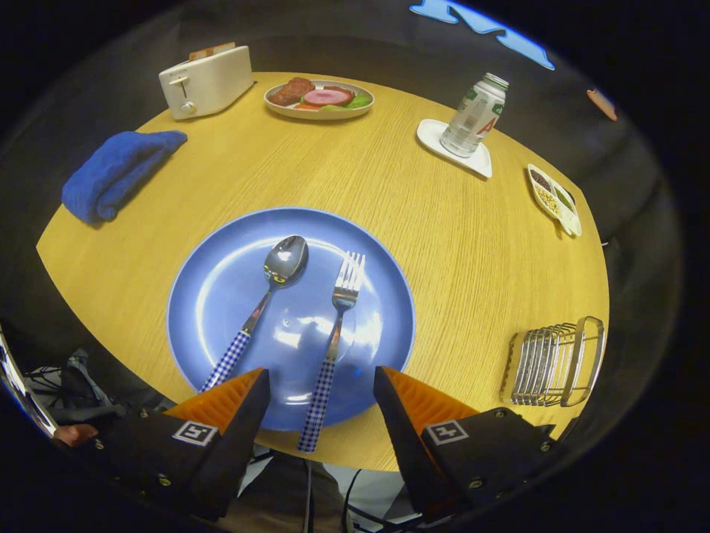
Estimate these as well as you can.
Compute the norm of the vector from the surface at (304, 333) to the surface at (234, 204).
18.1 cm
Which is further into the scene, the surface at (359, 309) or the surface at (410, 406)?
The surface at (359, 309)
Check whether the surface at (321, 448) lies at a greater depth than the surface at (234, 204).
No
